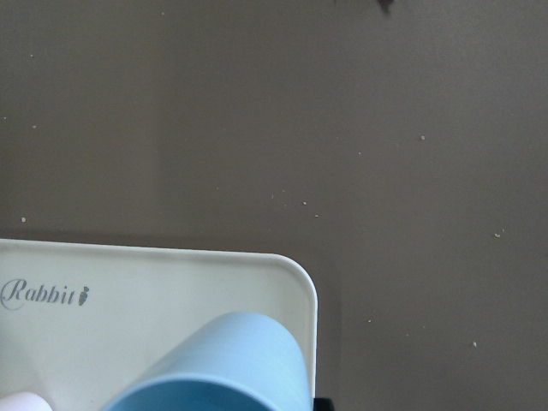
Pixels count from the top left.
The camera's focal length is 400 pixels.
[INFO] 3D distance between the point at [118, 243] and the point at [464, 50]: 30 cm
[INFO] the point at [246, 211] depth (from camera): 31 cm
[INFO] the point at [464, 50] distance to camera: 28 cm
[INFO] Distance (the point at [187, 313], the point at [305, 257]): 10 cm
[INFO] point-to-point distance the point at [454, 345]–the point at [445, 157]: 13 cm
